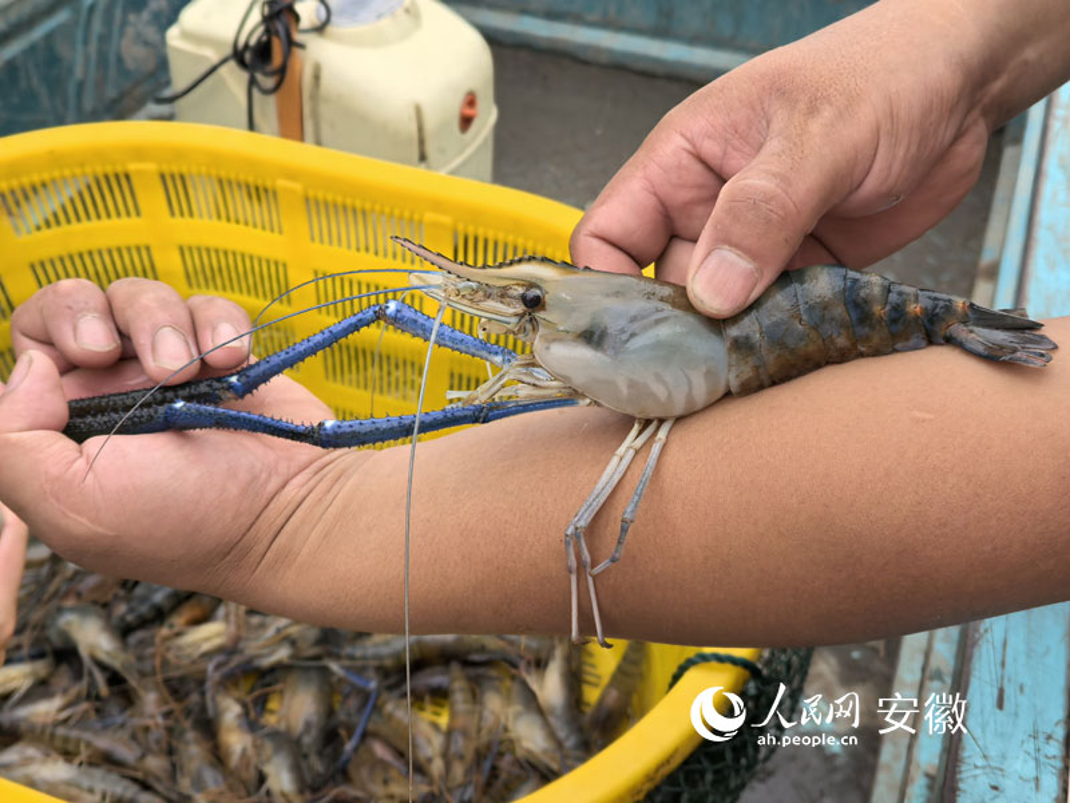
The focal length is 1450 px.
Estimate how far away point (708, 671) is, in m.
0.517
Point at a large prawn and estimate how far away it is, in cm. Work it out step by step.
Location: (609, 359)
Opposite edges: (74, 412), (1037, 325)
Apparent span = √((1037 − 74)² + (412 − 325)²) = 967 px
Physical span ≈ 32.0 cm
Depth = focal length × physical span ÷ apparent span = 1450 × 32.0 ÷ 967 = 48.0 cm
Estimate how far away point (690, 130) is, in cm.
54.2
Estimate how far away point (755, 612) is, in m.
0.456
